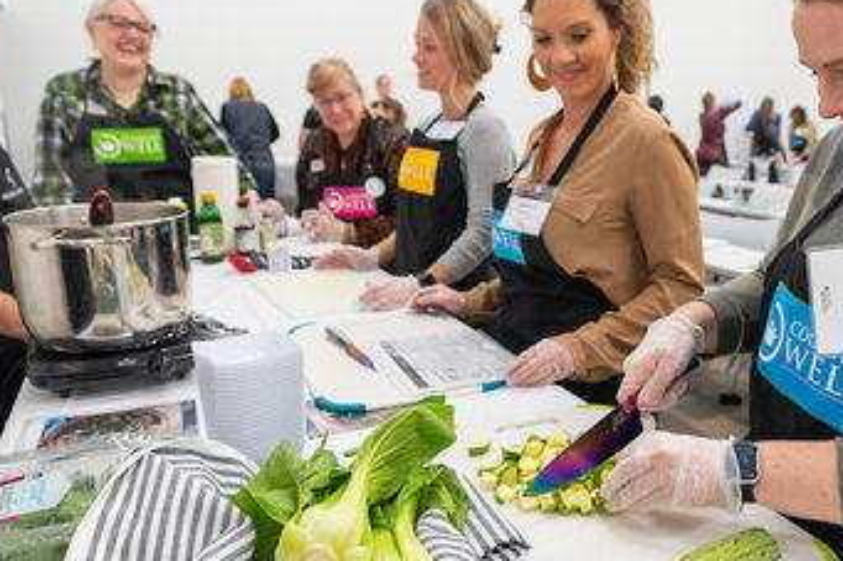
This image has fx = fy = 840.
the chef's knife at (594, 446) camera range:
40.3 in
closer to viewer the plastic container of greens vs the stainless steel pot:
The plastic container of greens
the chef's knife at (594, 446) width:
1.6 in
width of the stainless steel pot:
9.7 in
